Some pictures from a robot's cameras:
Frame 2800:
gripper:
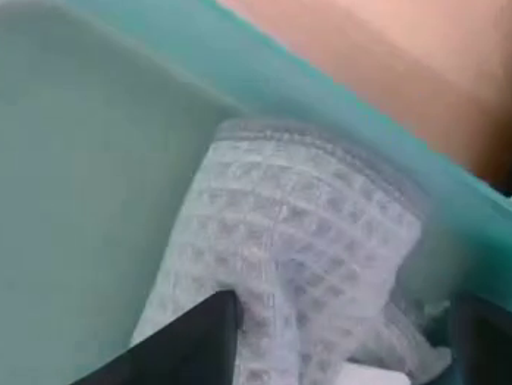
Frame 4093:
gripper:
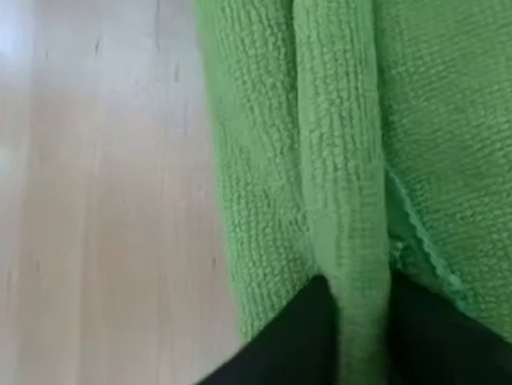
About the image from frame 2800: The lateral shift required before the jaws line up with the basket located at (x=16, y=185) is 9 centimeters left.
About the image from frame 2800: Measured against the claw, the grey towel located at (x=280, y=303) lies left.
